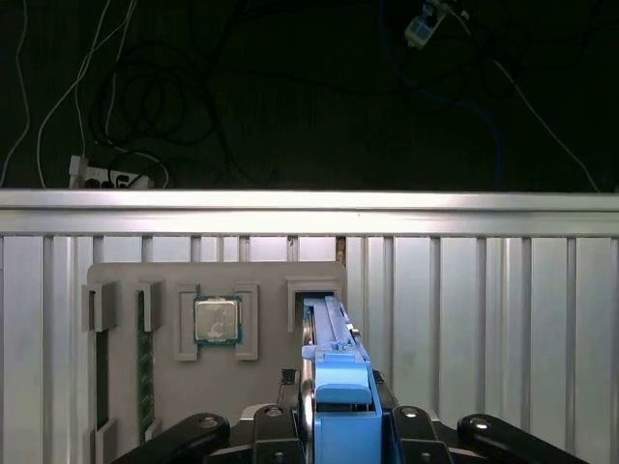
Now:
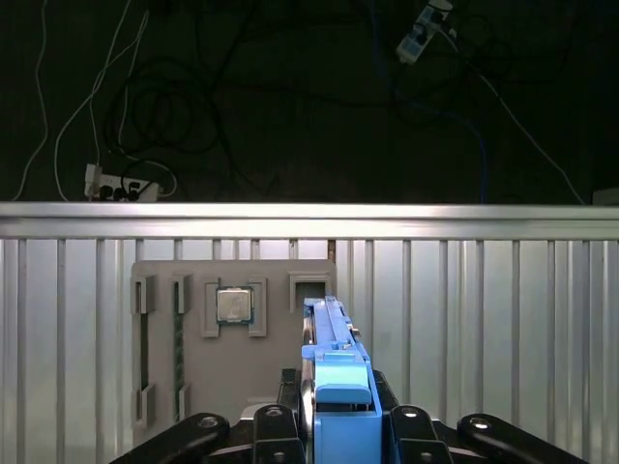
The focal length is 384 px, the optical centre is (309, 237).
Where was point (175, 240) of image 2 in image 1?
[143, 237]
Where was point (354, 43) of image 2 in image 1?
[359, 25]
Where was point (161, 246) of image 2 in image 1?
[125, 245]
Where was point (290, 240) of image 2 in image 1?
[288, 237]
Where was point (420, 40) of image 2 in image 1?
[429, 22]
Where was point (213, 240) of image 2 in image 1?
[191, 237]
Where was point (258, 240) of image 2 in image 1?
[248, 237]
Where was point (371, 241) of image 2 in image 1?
[391, 238]
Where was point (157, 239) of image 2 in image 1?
[120, 235]
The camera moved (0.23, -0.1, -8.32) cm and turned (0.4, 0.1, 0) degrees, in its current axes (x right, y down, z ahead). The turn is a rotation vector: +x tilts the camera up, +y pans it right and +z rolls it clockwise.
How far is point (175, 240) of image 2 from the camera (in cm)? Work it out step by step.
Same point in image 1: (143, 237)
Lens distortion: small
With the camera's turn undone = (143, 237) rotated by (-0.4, -0.1, 0) degrees = (142, 240)
Disparity in x = 142 - 175 = -33 px
Pixels from centre = 142 - 309 = -167 px
Depth = (focal length · move right - pixels from centre · move ahead) / disparity = (384 · 0.23 - (-167) · (-8.32)) / (-33) = (88.32 - 1389.44) / (-33) = -1301.12 / (-33) = 39.4 cm
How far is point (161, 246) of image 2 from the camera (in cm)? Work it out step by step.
Same point in image 1: (125, 245)
Lens distortion: small
With the camera's turn undone = (125, 245) rotated by (-0.4, -0.1, 0) degrees = (124, 248)
Disparity in x = 124 - 161 = -37 px
Pixels from centre = 124 - 309 = -185 px
Depth = (focal length · move right - pixels from centre · move ahead) / disparity = (384 · 0.23 - (-185) · (-8.32)) / (-37) = (88.32 - 1539.2) / (-37) = -1450.88 / (-37) = 39.2 cm
